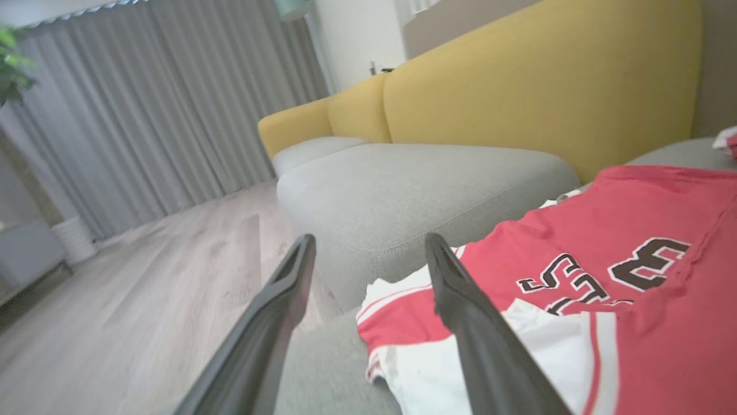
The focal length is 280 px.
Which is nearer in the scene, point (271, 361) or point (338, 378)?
point (271, 361)

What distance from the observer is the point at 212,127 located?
9.946 ft

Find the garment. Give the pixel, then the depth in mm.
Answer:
[650, 202], 295 mm

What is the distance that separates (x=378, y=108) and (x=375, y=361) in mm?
1514

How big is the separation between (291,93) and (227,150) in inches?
38.58

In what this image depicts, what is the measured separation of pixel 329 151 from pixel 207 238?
41.57 inches

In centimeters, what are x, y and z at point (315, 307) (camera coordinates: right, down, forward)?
(-17.5, 29.0, 92.1)

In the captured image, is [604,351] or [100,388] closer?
[604,351]

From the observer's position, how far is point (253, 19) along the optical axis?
9.492ft

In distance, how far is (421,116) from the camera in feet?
3.898

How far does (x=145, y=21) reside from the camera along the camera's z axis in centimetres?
258.4

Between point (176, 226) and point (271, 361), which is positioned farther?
point (176, 226)

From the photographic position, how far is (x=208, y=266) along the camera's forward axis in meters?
1.475

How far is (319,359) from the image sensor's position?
24.6 centimetres

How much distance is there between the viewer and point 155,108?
2808 mm

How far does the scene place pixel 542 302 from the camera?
208 millimetres

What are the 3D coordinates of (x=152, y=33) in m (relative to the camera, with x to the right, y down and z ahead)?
(-2.114, -1.819, 2.627)

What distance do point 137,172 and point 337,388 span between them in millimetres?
3676
